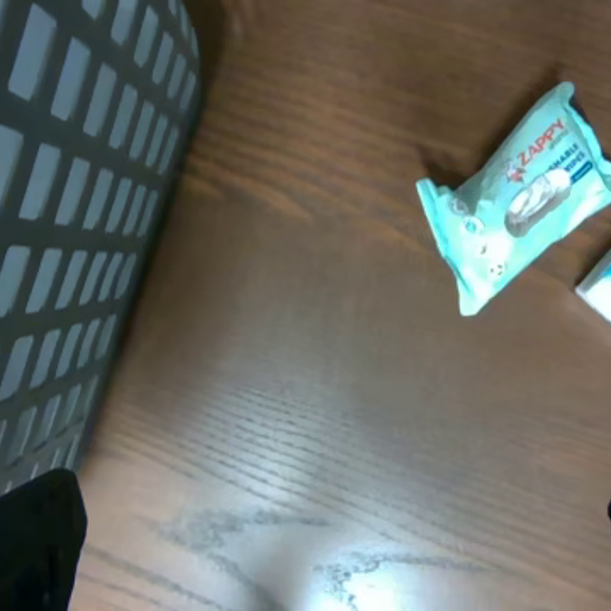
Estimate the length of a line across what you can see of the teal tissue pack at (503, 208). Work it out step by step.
Actual size ≈ 10.4 cm
Edge pixels: (440, 252), (598, 143)
Apparent size = √((598 - 440)² + (252 - 143)²) = 192 px
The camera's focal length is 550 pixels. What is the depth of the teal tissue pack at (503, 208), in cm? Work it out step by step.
Depth = focal length · actual size / apparent size = 550 · 10.4 / 192 = 29.8 cm
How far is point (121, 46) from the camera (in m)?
0.217
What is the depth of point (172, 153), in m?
0.324
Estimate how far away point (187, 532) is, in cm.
35.9
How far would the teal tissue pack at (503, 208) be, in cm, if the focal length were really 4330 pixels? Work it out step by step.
Depth = focal length · actual size / apparent size = 4330 · 10.4 / 192 = 234.5 cm
